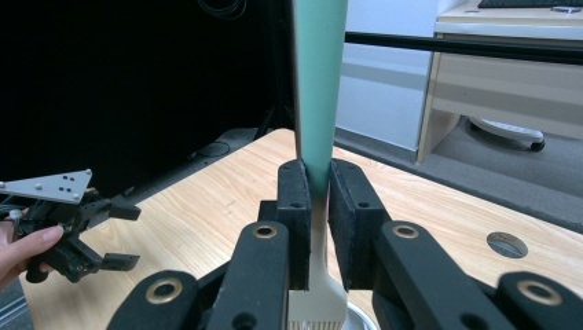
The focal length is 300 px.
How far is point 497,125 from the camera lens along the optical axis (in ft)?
5.733

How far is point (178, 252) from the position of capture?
47.1cm

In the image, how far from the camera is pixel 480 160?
5.427 feet

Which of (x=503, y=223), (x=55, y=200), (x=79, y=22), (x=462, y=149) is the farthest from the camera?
(x=462, y=149)

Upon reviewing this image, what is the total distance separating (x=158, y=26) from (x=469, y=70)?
1.433m

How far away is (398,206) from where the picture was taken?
0.516 meters

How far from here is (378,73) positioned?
158.7 cm

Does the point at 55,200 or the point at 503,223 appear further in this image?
the point at 503,223

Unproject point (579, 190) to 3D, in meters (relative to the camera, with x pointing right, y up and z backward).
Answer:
(1.348, -0.120, -1.388)

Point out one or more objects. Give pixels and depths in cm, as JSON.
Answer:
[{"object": "teal-handled brush", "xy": [316, 88], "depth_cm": 8.1}]

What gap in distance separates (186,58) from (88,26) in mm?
452

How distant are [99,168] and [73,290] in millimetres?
1118

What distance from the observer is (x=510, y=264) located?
1.320ft

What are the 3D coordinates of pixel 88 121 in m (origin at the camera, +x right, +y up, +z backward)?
(-0.871, 0.185, -1.278)

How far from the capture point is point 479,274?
1.294ft

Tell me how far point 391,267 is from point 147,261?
482 millimetres

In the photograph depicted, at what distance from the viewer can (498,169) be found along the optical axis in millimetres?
1570

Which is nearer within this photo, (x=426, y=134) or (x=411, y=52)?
(x=411, y=52)
